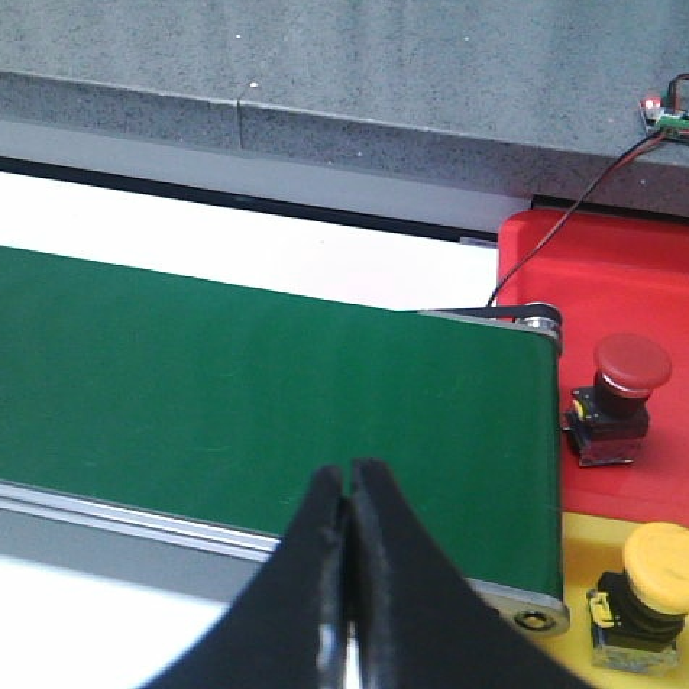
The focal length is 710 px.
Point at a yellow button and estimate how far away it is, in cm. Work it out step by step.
Pixel: (673, 572)
Endpoints: (672, 524), (672, 613)
Size in the image = 613 - 524 = 89 px
Actual size ≈ 3.5 cm
Depth = focal length × actual size / size in the image = 710 × 3.5 / 89 = 27.9 cm
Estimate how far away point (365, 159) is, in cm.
52.0
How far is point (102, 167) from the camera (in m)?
0.591
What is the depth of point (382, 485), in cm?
10.2
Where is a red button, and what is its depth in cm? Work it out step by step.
Pixel: (631, 362)
Endpoints: (595, 363), (670, 363)
Size in the image = 670 - 595 = 75 px
Actual size ≈ 3.7 cm
Depth = focal length × actual size / size in the image = 710 × 3.7 / 75 = 35.0 cm
